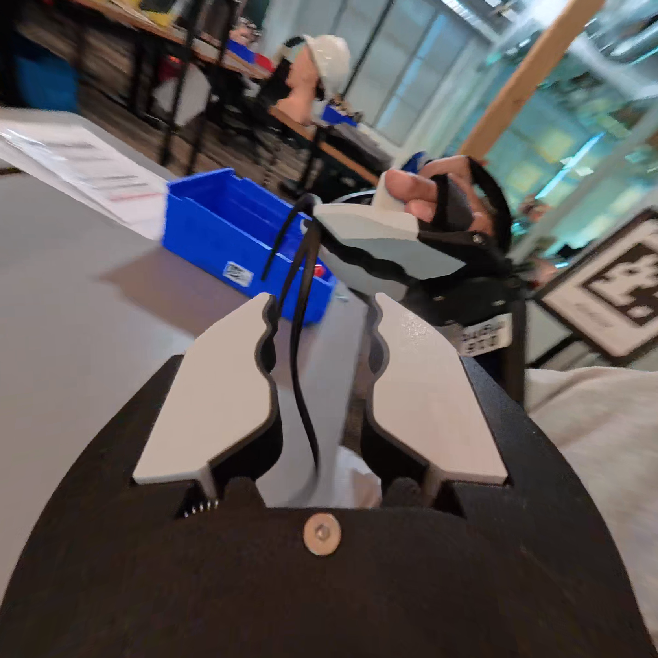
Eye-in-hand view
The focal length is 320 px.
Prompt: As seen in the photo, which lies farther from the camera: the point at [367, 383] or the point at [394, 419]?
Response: point at [367, 383]

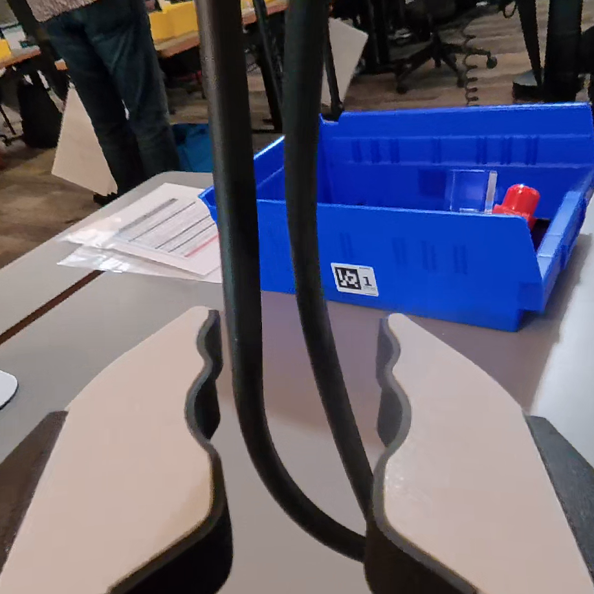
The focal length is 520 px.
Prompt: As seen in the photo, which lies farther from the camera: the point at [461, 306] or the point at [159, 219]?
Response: point at [159, 219]

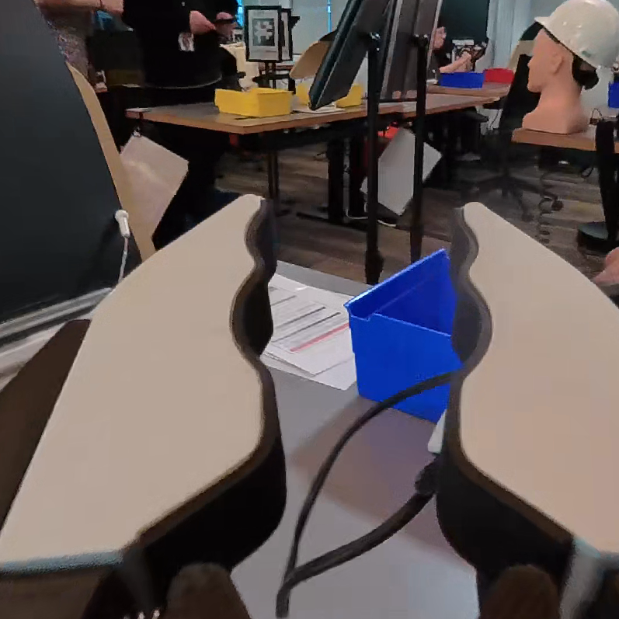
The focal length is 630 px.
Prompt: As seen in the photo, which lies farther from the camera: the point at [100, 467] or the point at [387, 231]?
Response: point at [387, 231]

